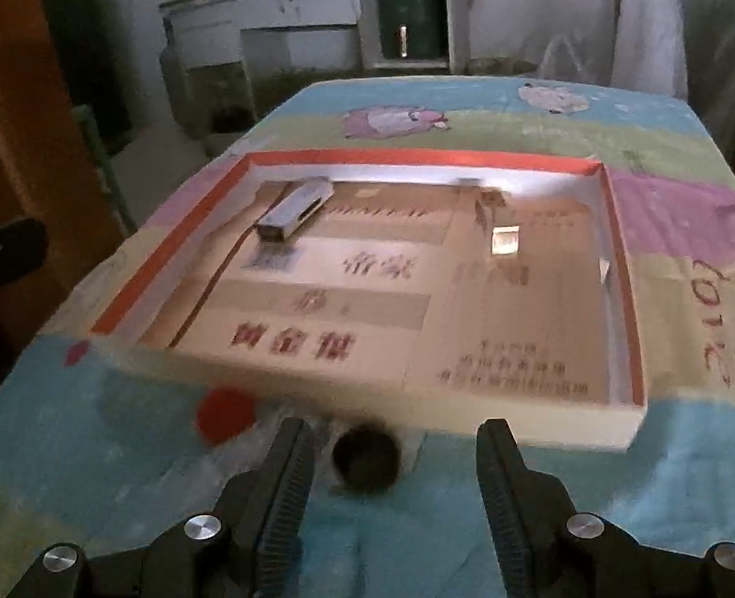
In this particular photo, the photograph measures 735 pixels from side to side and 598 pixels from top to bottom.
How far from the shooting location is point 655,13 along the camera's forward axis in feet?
3.423

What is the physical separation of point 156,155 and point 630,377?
2.562 metres

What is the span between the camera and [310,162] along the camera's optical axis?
41.3 centimetres

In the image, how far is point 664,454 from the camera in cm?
19.2

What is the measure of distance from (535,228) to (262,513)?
0.296 metres

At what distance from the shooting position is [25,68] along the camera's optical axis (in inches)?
10.89

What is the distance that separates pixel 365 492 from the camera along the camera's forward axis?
206 mm

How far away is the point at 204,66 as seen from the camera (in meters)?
1.881

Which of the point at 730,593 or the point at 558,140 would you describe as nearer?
the point at 730,593

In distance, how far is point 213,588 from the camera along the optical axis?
68 mm

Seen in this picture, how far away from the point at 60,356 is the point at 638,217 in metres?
0.437

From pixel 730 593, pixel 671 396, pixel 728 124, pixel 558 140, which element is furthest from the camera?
pixel 728 124

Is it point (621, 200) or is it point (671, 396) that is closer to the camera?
point (671, 396)

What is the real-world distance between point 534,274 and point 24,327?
1.247 ft

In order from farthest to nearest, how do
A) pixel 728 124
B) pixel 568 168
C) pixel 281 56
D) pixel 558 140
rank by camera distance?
pixel 281 56 > pixel 728 124 > pixel 558 140 > pixel 568 168

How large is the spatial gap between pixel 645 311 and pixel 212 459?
25.2 centimetres

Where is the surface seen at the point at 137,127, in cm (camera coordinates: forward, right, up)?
(270.1, -143.1, 104.9)

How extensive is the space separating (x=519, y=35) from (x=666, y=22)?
87.4 centimetres

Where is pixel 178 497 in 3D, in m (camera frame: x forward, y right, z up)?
(0.216, -0.093, -0.096)

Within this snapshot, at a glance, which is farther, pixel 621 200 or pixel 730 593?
pixel 621 200

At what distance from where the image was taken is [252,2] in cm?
160.6

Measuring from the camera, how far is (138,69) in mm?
2471

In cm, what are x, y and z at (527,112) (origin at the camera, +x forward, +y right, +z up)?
(51.0, 17.8, 21.1)
